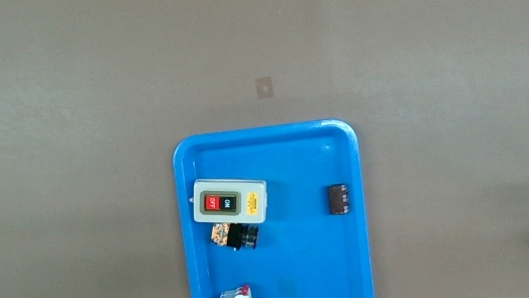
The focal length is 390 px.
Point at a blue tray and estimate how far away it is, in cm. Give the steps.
Pixel: (309, 261)
Edges: (185, 251), (366, 228)
Span in the image = √((366 - 185)² + (251 - 228)²) = 182 px
True span ≈ 26.2 cm
Depth = focal length · true span / span in the image = 390 · 26.2 / 182 = 56.1 cm
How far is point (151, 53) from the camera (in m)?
0.572
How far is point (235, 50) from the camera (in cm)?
57.2
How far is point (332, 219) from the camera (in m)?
0.587
